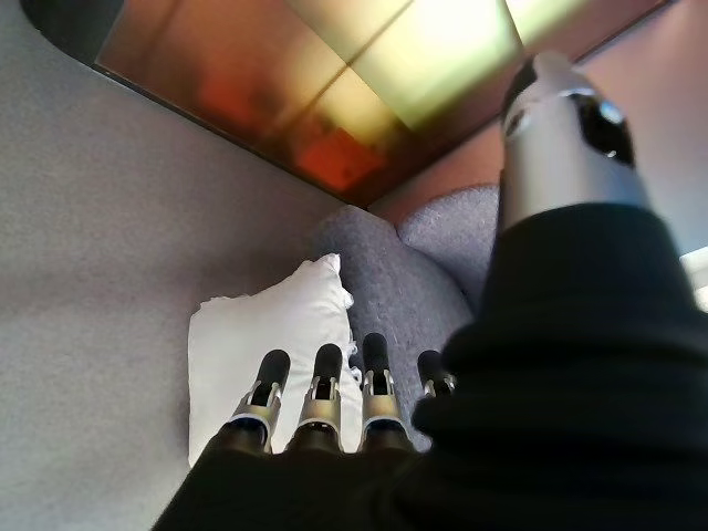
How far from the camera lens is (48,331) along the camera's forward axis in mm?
537

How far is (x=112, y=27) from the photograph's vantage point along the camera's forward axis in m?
0.758

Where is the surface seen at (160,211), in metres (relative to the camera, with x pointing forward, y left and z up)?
(0.776, 0.436, 0.137)

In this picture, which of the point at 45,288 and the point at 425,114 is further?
the point at 425,114

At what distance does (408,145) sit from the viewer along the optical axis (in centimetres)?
131.0

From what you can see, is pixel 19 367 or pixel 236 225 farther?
pixel 236 225

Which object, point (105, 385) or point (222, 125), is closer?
point (105, 385)

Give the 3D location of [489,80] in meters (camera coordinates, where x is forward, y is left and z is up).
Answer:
(1.141, -0.465, 0.646)

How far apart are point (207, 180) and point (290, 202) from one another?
299mm

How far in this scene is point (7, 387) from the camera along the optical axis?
1.562 feet

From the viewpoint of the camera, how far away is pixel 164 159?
841mm

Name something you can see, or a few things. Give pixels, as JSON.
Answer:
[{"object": "cushion", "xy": [260, 355]}]

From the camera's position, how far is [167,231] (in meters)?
0.766

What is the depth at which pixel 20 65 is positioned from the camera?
676mm

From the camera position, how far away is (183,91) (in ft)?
3.034

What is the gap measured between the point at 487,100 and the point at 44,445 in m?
1.459

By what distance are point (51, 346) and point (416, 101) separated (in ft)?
3.788

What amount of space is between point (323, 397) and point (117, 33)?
1.025 m
